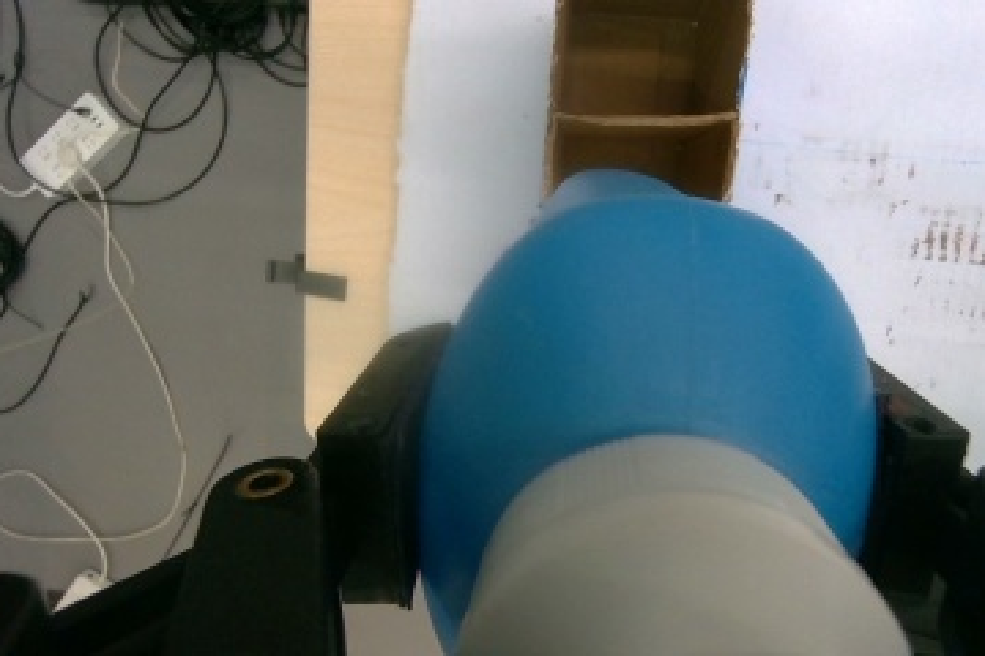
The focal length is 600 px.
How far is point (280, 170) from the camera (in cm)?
115.6
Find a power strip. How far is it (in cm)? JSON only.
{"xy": [69, 135], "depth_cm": 116.6}
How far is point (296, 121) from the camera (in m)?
1.14
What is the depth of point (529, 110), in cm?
47.2
